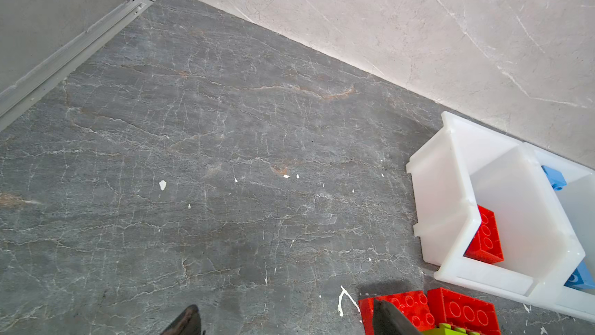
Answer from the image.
Of the red lego @ (485, 250) and the red rectangular plastic brick @ (457, 309), which would the gripper's fingertips have to travel a shorter distance to reach?
the red rectangular plastic brick

The blue lego @ (558, 181) stays where it is. Does the red rectangular plastic brick @ (457, 309) need to move up or down in the image to get there?
up

Please say whether the red rectangular plastic brick @ (457, 309) appears left or right of the blue lego @ (558, 181) in the photo.
left

Does forward motion of 0.1 meters put the gripper's fingertips on the near side of the point level with the blue lego @ (558, 181)?
yes

